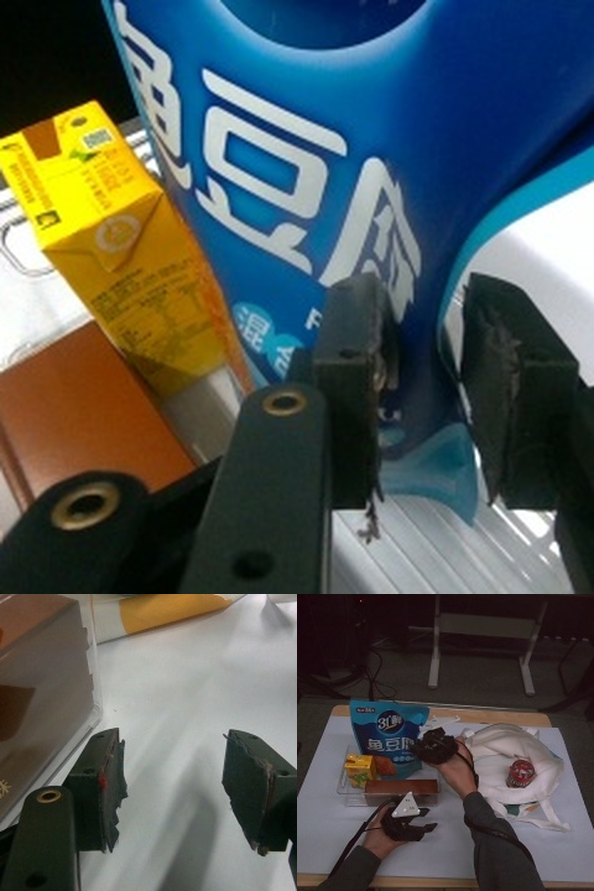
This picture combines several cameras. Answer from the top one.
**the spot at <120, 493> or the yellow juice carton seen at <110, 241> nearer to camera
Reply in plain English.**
Checking the spot at <120, 493> against the yellow juice carton seen at <110, 241>, the one with less depth is the spot at <120, 493>.

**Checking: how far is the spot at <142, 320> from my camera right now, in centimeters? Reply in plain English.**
The spot at <142, 320> lies at roughly 21.4 cm from the camera.

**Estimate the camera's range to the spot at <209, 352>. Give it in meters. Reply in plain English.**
The spot at <209, 352> appears at a camera distance of 0.248 m.

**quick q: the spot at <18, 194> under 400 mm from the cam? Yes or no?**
yes

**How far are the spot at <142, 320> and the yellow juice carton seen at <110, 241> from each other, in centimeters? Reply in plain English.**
The distance of the spot at <142, 320> from the yellow juice carton seen at <110, 241> is about 4.1 cm.

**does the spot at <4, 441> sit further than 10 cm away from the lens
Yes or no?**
yes

